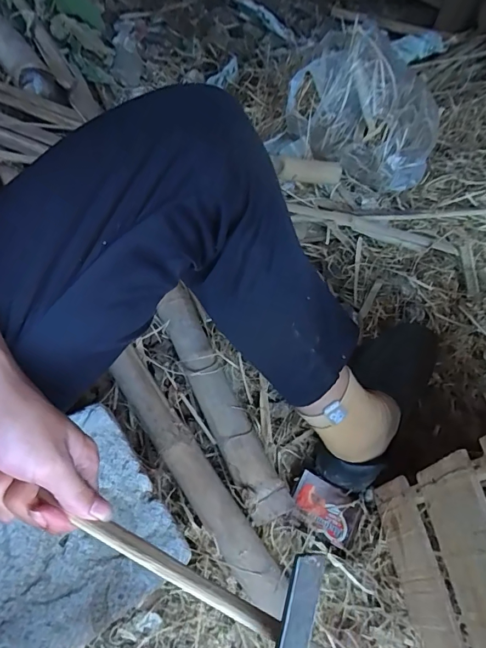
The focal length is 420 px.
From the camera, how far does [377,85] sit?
30.46 inches

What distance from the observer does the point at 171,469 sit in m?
0.534

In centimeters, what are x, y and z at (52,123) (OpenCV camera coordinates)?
(-35.2, -37.1, 78.1)

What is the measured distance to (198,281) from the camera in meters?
0.418

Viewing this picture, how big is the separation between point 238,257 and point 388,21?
1417 millimetres

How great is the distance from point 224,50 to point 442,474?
1202 millimetres

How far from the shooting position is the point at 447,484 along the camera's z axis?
412mm

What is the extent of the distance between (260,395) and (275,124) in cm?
61.2

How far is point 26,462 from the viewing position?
255 millimetres

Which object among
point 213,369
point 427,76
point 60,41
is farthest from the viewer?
point 427,76

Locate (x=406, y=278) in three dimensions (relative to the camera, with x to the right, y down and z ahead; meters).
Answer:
(0.303, -0.085, 0.784)

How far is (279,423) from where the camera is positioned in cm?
63.1

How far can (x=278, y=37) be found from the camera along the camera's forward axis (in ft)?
4.000

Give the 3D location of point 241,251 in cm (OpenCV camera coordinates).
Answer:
(-0.2, -6.6, 38.7)

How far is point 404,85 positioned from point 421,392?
0.586 metres

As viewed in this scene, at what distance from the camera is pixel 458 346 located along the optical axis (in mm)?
711

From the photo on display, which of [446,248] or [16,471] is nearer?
[16,471]

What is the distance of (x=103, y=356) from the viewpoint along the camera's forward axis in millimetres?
362

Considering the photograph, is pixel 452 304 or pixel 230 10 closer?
pixel 452 304

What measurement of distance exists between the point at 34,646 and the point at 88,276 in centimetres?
32.7

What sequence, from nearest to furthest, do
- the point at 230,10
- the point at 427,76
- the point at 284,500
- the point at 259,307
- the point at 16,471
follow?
the point at 16,471
the point at 259,307
the point at 284,500
the point at 427,76
the point at 230,10

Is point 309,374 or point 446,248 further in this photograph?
point 446,248

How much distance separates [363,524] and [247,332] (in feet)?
1.004
